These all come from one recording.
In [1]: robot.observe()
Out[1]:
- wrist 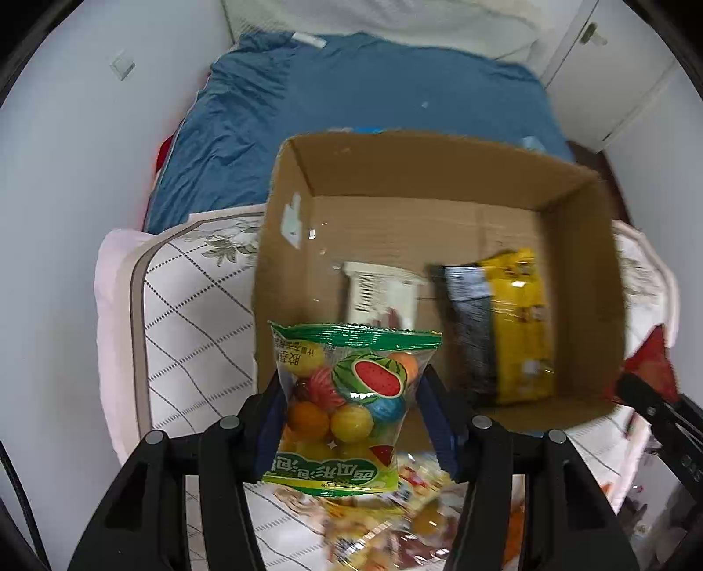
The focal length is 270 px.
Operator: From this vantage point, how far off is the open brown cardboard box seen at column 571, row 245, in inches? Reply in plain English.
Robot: Looks like 9.6 inches.
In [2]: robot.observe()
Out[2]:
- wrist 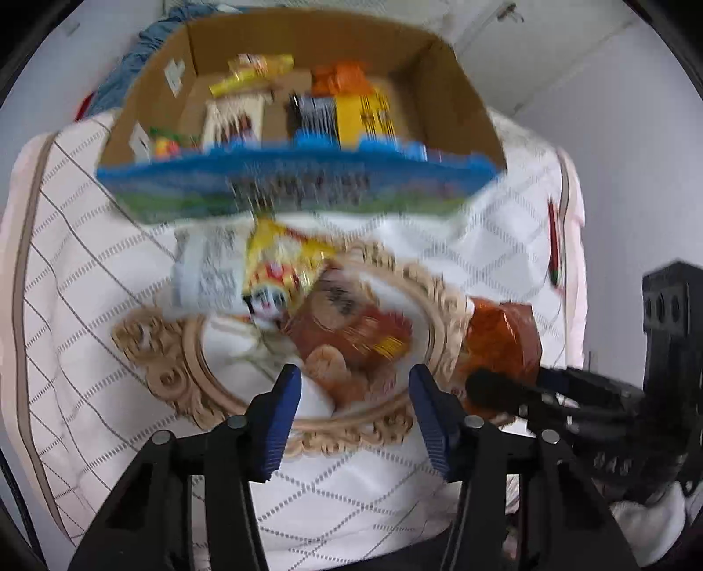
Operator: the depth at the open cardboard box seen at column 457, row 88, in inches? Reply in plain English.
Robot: 9.2 inches, roughly.
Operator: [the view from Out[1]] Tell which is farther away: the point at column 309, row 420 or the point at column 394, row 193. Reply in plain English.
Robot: It would be the point at column 394, row 193.
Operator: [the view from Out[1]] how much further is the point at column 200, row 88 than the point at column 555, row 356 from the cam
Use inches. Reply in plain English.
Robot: It's 17.8 inches farther away.
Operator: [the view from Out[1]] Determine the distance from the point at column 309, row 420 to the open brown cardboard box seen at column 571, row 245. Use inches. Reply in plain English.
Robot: My estimate is 13.3 inches.
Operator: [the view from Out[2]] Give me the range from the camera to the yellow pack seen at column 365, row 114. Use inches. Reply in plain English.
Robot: Roughly 10.3 inches.
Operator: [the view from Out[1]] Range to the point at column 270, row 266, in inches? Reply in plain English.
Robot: That's 8.4 inches.
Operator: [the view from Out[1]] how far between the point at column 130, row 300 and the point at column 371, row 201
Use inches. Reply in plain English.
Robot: Around 12.6 inches, point to point.
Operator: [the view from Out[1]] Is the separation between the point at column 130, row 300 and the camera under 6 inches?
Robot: No.
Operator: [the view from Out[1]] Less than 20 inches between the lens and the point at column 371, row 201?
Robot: Yes.
